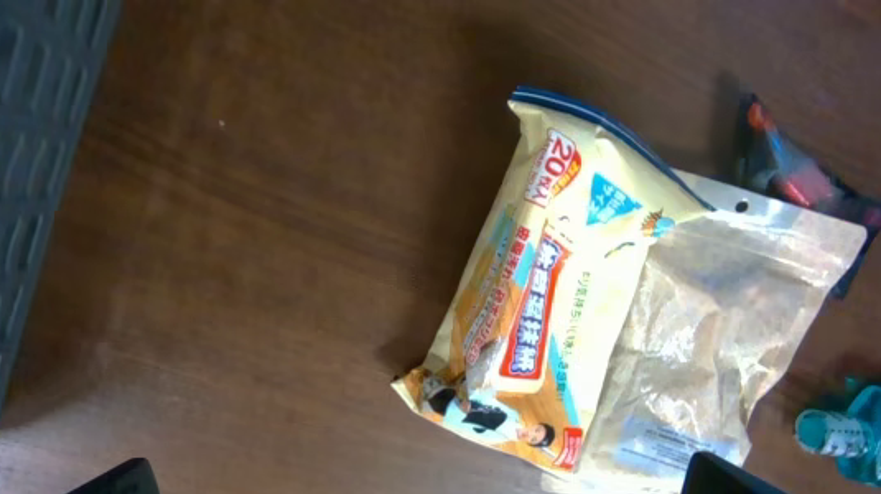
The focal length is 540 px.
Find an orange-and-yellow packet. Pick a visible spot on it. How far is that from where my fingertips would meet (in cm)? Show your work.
Where the fingertips would meet: pixel (420, 486), depth ≈ 9.5 cm
Orange-and-yellow packet: pixel (506, 384), depth ≈ 29.8 cm
Forward = object depth − fingertip depth = 29.8 − 9.5 = 20.3 cm
Right of the fingertips ≈ 4.6 cm
Down from the fingertips ≈ 1.5 cm
Straight-line distance = √(forward² + right² + down²) = √(20.3² + 4.6² + 1.5²) = 20.9 cm
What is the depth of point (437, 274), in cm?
33.9
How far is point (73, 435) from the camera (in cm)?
31.6
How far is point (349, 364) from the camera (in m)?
0.338
